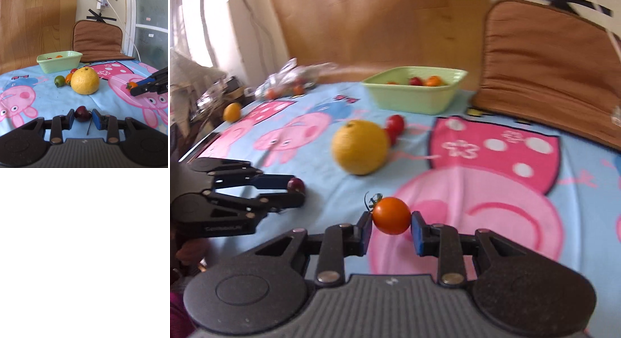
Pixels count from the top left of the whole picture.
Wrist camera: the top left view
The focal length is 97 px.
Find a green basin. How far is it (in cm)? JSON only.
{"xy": [59, 62], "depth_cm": 31.5}
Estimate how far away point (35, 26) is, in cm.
36.5
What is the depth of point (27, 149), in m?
0.044
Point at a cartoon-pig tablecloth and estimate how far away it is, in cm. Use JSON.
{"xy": [46, 95], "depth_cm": 21.8}
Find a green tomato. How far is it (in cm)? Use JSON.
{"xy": [59, 81], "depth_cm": 24.1}
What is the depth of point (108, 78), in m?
0.296
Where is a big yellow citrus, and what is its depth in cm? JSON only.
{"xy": [85, 81], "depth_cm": 19.6}
